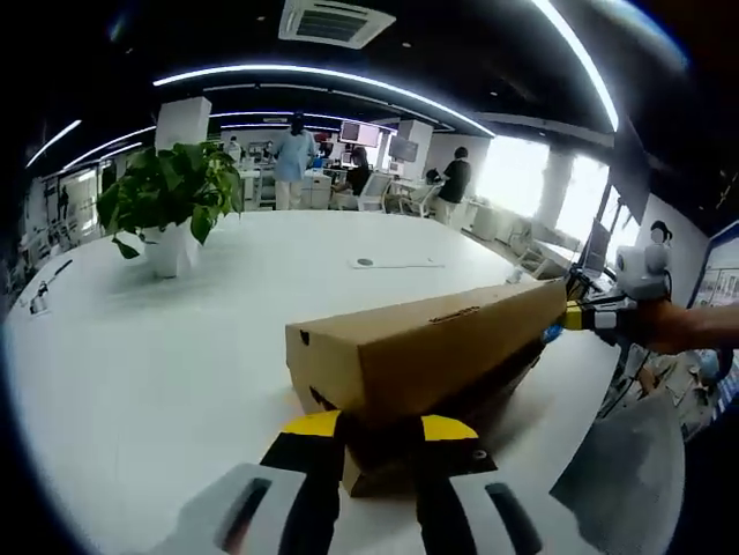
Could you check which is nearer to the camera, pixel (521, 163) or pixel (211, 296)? pixel (211, 296)
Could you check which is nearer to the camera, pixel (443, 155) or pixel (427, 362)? pixel (427, 362)
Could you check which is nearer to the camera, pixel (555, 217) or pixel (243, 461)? pixel (243, 461)
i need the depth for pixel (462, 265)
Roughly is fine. 74 cm
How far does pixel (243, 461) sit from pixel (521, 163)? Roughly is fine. 527 cm
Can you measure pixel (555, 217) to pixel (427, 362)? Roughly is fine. 475 cm
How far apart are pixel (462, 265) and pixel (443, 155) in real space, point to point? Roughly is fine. 538 cm
